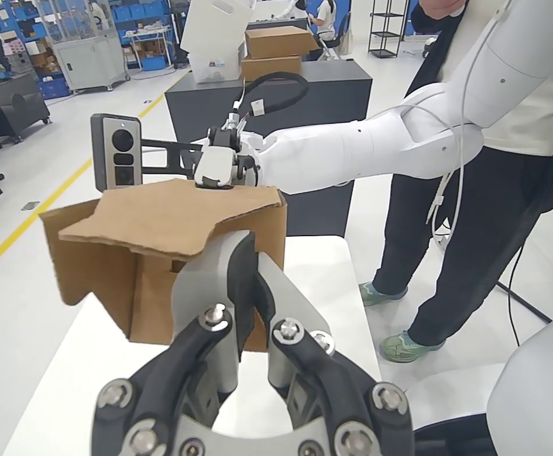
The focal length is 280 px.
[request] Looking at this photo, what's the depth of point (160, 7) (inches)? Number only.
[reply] 217.2
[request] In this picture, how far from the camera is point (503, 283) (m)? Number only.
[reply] 1.451
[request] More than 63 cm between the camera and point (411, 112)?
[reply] Nope.
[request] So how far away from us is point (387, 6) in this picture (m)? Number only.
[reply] 5.760
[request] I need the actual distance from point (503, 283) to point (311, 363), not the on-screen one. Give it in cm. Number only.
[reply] 181.2
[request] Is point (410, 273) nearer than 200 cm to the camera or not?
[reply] Yep.
